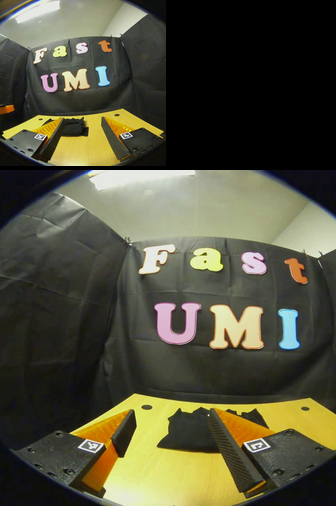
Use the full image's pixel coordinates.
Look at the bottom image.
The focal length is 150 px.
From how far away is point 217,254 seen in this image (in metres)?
0.837

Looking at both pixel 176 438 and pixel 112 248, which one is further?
pixel 112 248

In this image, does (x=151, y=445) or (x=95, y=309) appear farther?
(x=95, y=309)

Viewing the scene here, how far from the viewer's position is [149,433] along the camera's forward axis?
1.298 ft

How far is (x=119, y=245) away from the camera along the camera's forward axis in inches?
39.57

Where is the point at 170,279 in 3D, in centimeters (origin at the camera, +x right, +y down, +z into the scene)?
(1.8, -46.1, 95.3)

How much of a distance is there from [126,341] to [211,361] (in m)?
0.602

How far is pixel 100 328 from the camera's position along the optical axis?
3.033ft

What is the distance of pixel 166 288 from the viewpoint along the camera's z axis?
959 mm

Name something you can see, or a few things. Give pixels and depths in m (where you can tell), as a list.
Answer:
- wooden table [164, 478]
- black garment [190, 434]: 0.376 m

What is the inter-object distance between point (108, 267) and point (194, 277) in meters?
0.647

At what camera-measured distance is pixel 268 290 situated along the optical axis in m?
0.719

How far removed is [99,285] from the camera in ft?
2.868

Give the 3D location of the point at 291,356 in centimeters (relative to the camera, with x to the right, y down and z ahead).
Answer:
(71.1, 12.0, 63.3)

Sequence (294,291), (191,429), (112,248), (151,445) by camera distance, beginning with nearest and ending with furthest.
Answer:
1. (151,445)
2. (191,429)
3. (294,291)
4. (112,248)

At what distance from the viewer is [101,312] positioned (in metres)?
0.926

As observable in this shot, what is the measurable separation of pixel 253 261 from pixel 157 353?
98.5cm

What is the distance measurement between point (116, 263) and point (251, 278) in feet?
3.346
